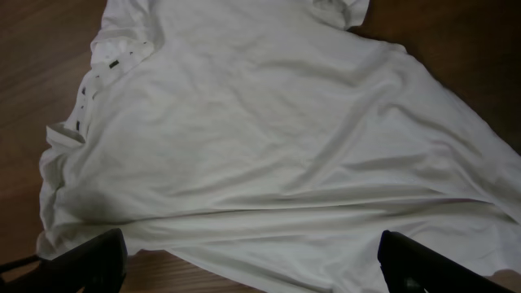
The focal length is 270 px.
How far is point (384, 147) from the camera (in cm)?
31.1
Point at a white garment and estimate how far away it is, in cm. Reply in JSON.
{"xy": [264, 139], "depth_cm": 33.3}
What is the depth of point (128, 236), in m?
0.400
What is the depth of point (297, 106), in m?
0.315
